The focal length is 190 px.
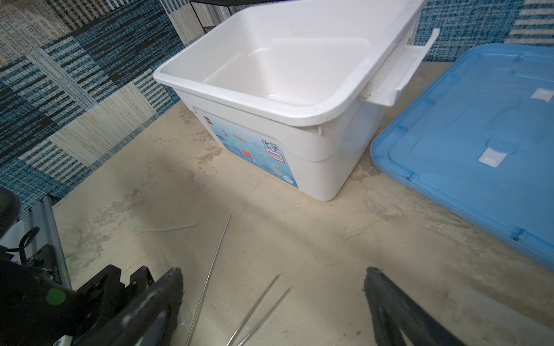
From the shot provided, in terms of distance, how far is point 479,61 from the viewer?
35.0cm

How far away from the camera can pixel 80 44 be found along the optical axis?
1.641 ft

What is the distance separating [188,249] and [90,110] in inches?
21.05

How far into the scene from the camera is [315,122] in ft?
0.47

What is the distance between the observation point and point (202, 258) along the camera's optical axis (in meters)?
0.29

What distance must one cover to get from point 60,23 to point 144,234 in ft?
1.74

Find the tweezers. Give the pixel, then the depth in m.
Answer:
(254, 308), 0.234 m

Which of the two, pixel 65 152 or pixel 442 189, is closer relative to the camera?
pixel 442 189

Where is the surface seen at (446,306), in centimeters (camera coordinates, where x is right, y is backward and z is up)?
(16.6, -18.8, -12.3)

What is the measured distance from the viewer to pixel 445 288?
195mm

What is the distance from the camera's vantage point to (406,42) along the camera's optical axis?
0.655ft

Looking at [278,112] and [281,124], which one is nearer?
[278,112]

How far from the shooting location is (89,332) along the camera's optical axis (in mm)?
162

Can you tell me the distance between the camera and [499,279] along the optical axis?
0.19 m

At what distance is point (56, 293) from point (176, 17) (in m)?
0.74

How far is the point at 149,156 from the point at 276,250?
1.381 ft

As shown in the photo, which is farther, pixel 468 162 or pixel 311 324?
pixel 468 162

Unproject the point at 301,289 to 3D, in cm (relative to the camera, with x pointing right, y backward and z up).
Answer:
(3.2, -23.1, -13.2)
